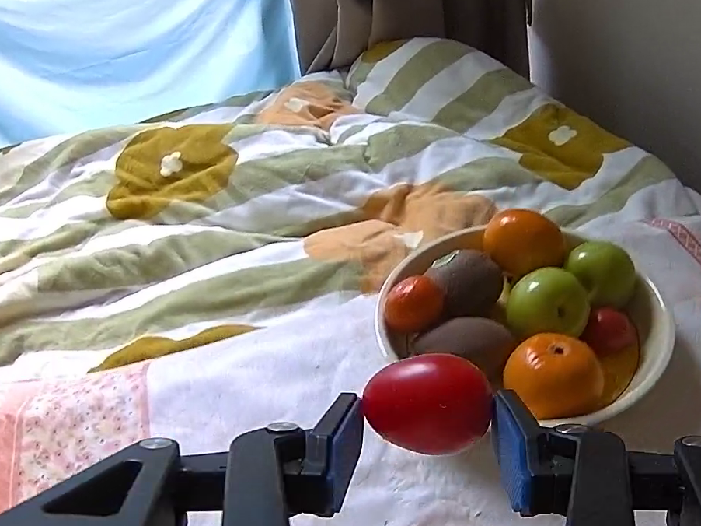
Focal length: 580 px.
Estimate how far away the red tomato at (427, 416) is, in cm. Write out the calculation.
Physical span ≈ 2.6 cm
Endpoints: (427, 354), (427, 454)
Span in the image = 454 - 354 = 100 px
Depth = focal length × physical span / span in the image = 580 × 2.6 / 100 = 15.1 cm
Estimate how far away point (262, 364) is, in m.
0.400
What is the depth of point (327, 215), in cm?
85.8
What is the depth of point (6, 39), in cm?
111.4
